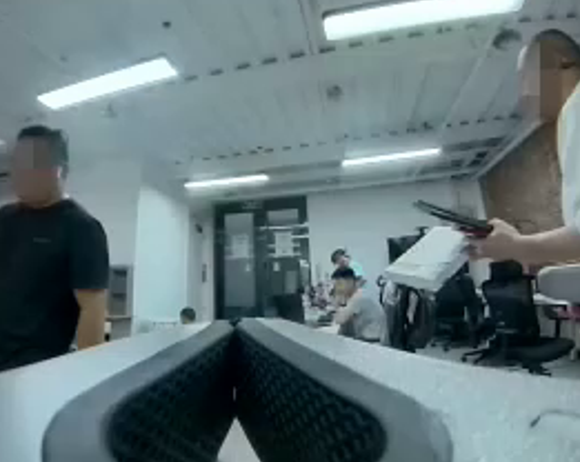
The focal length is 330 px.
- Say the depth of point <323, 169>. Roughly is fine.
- Approx. 16 feet
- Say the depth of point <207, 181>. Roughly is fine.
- Approx. 14 feet
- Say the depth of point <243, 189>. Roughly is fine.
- Approx. 18 feet
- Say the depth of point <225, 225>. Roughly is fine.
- Approx. 19 feet
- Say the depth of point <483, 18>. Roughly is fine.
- Approx. 7 feet
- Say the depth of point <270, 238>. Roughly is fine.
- Approx. 18 feet
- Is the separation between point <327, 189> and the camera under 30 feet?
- Yes
